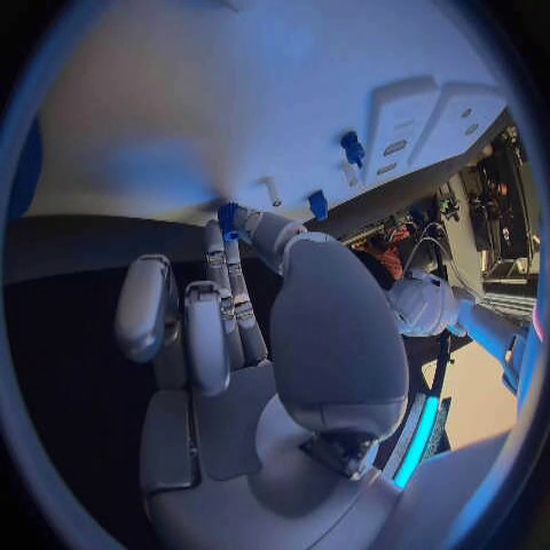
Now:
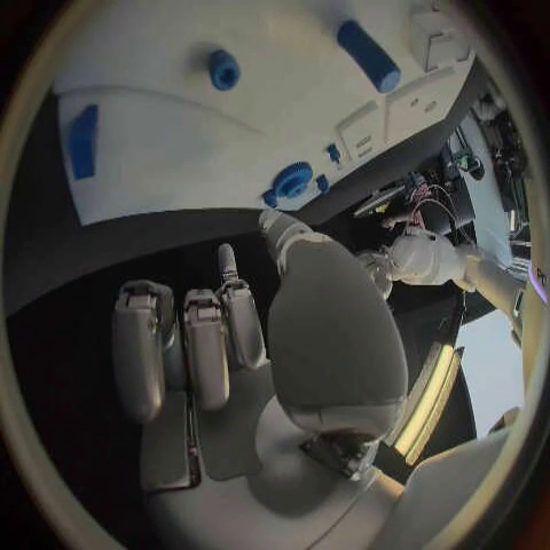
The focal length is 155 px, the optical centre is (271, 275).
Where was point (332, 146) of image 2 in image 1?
[353, 136]
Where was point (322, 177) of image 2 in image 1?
[319, 194]
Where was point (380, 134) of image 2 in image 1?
[412, 147]
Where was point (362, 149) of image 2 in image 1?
[387, 161]
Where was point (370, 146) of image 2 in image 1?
[397, 159]
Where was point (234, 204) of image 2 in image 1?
[165, 213]
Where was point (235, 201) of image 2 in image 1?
[165, 206]
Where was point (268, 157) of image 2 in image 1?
[227, 102]
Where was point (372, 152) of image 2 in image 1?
[390, 174]
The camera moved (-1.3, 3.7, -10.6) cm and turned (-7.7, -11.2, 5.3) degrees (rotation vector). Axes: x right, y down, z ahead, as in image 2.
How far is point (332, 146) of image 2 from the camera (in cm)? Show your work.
Match in image 1: (353, 136)
Lens distortion: too large to triangulate
Estimated depth ~ 16.7 cm
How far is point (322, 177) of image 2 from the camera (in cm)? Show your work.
Match in image 1: (319, 194)
Lens distortion: too large to triangulate
Estimated depth ~ 24.4 cm
